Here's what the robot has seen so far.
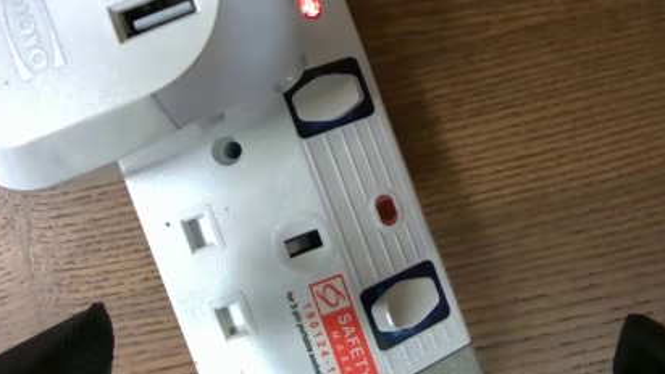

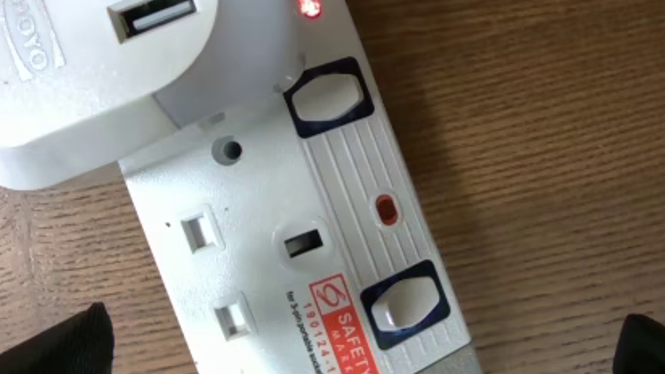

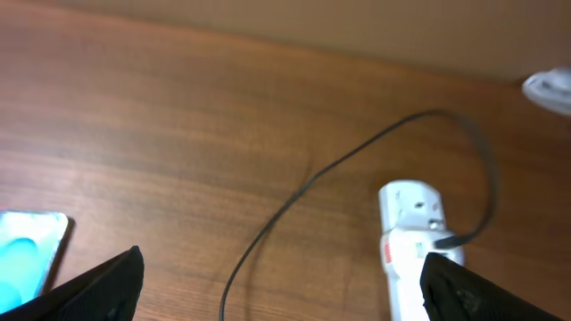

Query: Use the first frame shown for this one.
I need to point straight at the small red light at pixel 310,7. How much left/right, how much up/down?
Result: It needs 1.3 centimetres left and 5.0 centimetres up.
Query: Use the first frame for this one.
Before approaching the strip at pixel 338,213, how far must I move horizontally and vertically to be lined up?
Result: Move 0.6 centimetres left and 0.5 centimetres up to align with the strip at pixel 338,213.
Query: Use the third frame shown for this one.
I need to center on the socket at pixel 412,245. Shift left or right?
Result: Right.
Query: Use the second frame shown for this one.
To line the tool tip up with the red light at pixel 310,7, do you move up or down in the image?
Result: Head up to aim at the red light at pixel 310,7.
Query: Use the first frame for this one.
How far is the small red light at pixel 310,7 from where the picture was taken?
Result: The small red light at pixel 310,7 sits about 12.3 centimetres away.
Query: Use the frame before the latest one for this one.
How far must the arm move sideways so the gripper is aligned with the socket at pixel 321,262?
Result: 1.0 centimetres left to line up with the socket at pixel 321,262.
